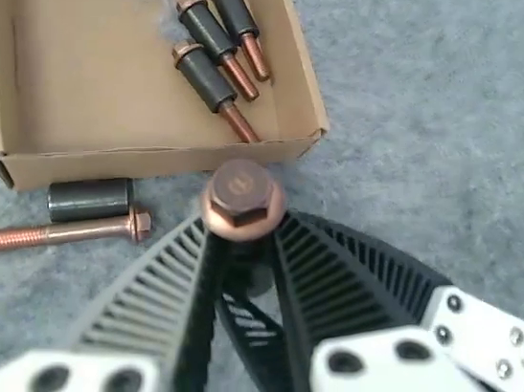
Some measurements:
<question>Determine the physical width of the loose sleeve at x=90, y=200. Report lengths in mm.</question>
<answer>18</answer>
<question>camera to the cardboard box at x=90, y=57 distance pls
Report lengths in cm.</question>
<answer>25</answer>
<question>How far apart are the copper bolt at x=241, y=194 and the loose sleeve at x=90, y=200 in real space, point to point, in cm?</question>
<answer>12</answer>
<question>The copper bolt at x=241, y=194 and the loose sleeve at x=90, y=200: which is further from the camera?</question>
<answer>loose sleeve</answer>
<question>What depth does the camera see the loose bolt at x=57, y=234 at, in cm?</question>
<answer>20</answer>
